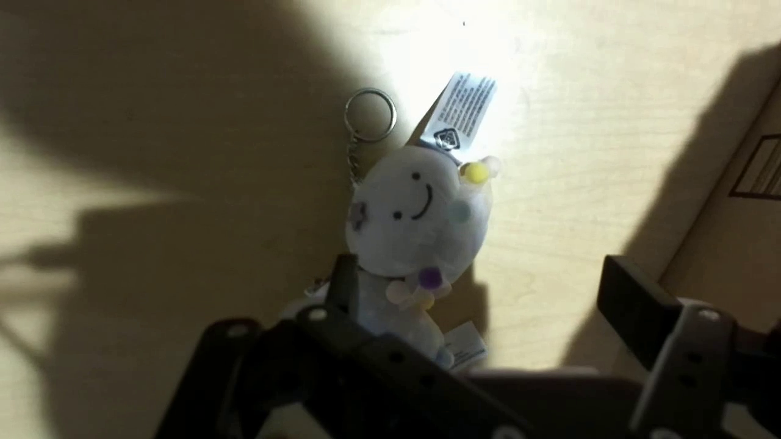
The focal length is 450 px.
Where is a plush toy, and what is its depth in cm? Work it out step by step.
Location: (418, 212)
Edges: (345, 231), (471, 262)
Apparent span = sqrt((471 - 345)^2 + (262 - 231)^2) = 130 px
Physical span ≈ 6.0 cm
Depth = focal length * physical span / apparent span = 450 * 6.0 / 130 = 20.8 cm
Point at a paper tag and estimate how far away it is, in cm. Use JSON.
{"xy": [465, 343], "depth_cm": 26.7}
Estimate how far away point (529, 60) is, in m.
0.248
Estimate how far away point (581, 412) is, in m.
0.085
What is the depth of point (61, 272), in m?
0.233
